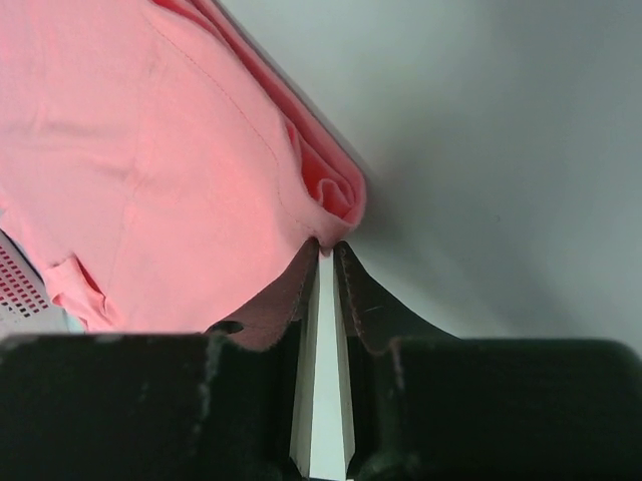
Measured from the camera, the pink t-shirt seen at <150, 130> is 223mm away.
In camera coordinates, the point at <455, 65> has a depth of 116mm.
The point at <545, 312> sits 130mm from the camera.
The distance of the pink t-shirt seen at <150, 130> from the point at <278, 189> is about 104mm.
